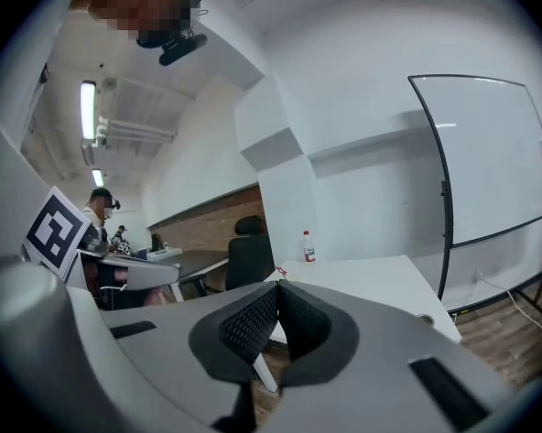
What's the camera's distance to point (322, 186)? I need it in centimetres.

Somewhere near 95.6 centimetres.

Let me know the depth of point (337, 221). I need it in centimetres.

The camera is 93.4 centimetres from point (337, 221).

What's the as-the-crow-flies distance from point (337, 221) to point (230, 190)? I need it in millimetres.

Just about 984 millimetres.

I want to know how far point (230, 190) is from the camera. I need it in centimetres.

129.6 centimetres or so.

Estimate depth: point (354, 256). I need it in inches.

Roughly 35.2 inches.

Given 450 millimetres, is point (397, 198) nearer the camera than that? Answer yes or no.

no

